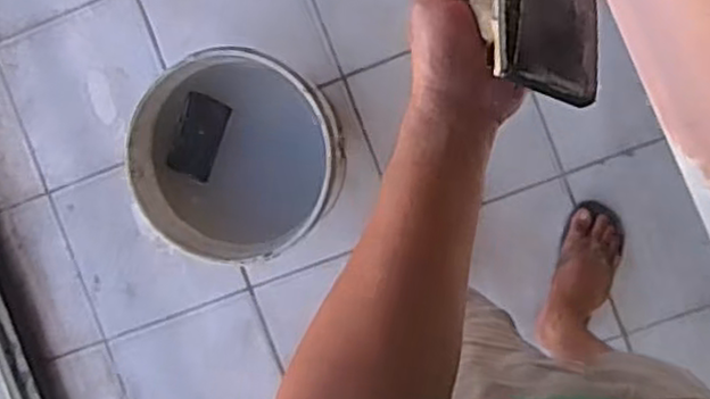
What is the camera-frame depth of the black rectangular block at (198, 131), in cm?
122.0
